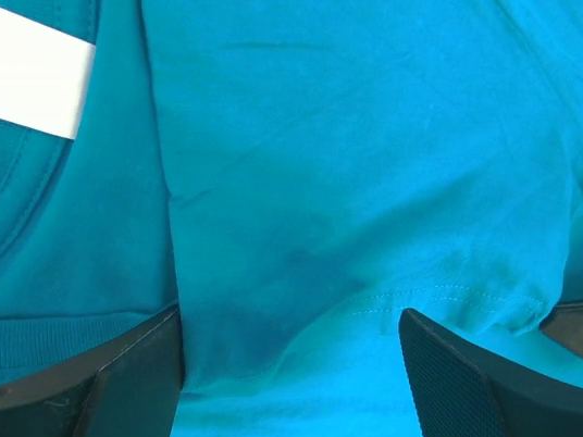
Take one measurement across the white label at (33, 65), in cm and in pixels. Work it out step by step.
True size ≈ 2.6 cm
Opposite edges: (16, 124), (46, 26)
Apparent size = √((46 − 16)² + (124 − 26)²) = 102 px
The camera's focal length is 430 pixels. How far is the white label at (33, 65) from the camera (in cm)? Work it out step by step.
Depth = focal length × true size / apparent size = 430 × 2.6 / 102 = 11.0 cm
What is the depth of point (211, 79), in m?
0.124
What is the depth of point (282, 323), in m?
0.159
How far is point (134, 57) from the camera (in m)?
0.117
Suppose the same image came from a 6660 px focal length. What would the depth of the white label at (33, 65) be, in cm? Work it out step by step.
Depth = focal length × true size / apparent size = 6660 × 2.6 / 102 = 169.8 cm
